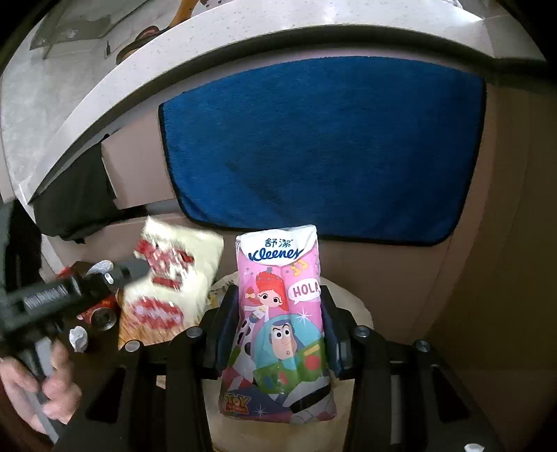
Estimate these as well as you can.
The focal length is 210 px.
Measured from the camera, the pale bin at (359,306) is 20.8 cm away.
The depth of the point at (306,390) is 7.9 cm.
From where the picture was taken, the point at (218,64) is about 16.7 cm away.
From where the picture was taken, the point at (329,165) is about 20.0 cm away.
The depth of the point at (133,83) is 15.7 cm.
The distance from the pale bin at (359,306) to the point at (409,170) is 15.3 cm.
The point at (409,170) is at a depth of 18.2 cm.
